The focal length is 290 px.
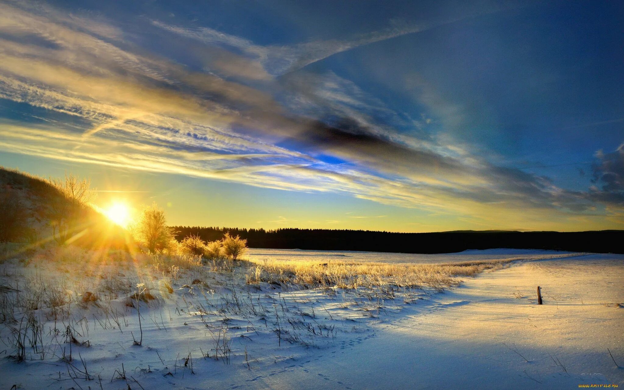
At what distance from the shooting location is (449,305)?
8.77 metres

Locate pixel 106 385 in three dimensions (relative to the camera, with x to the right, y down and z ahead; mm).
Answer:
(-2244, 2082, 3217)

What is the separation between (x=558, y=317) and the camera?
20.8ft

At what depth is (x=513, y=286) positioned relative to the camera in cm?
1394

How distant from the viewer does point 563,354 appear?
4.05 metres

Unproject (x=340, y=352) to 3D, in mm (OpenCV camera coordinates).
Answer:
(440, 2453, 4590)

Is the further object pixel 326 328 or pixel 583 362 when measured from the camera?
pixel 326 328

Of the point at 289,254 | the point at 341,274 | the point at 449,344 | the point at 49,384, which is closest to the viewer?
the point at 49,384

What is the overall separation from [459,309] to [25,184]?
2845 centimetres

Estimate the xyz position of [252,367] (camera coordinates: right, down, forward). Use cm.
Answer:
(-77, 226, 384)

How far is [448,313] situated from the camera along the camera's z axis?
7.56 metres

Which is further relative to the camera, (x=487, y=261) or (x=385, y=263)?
(x=487, y=261)

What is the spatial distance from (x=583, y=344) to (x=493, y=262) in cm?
4515

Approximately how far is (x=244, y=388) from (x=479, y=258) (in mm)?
63911

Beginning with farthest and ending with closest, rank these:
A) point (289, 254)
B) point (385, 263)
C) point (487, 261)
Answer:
point (289, 254) > point (487, 261) > point (385, 263)

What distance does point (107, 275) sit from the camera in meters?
12.1

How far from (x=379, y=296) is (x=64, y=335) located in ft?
25.8

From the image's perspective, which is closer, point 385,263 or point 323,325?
point 323,325

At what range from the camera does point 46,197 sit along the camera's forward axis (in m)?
20.8

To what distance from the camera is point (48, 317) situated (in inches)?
220

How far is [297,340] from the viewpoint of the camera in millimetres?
4961

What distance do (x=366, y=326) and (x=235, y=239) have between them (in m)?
24.6

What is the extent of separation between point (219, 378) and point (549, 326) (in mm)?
6029
